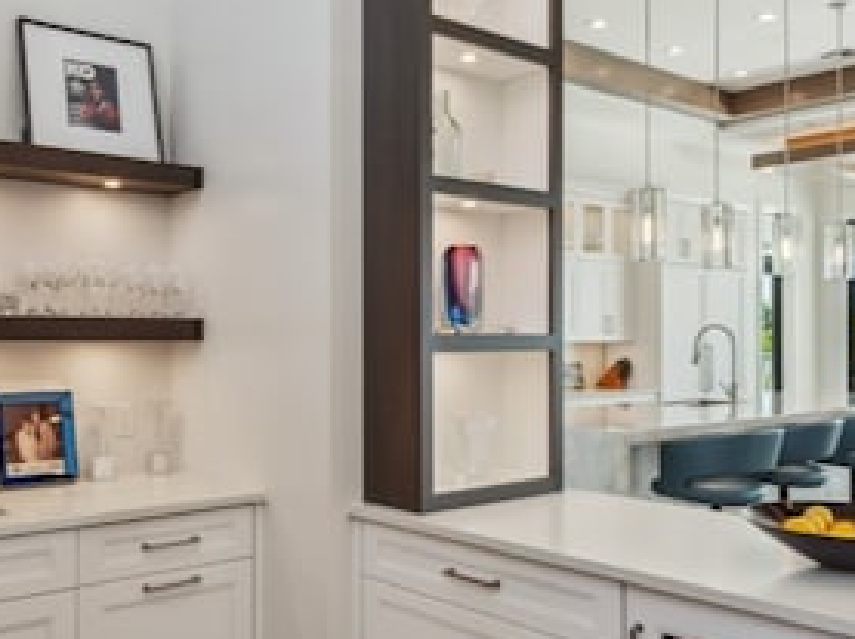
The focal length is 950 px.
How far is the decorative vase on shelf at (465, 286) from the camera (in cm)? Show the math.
Opposite edges: (462, 243), (464, 330)
Real size ≈ 24.4 cm
Size in the image = √((464 − 462)² + (330 − 243)²) = 87 px
Depth = focal length × real size / size in the image = 950 × 24.4 / 87 = 266.4 cm
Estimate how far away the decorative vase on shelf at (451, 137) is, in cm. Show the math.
Opposite edges: (448, 89), (448, 175)
Real size ≈ 23.8 cm
Size in the image = 175 − 89 = 86 px
Depth = focal length × real size / size in the image = 950 × 23.8 / 86 = 262.9 cm
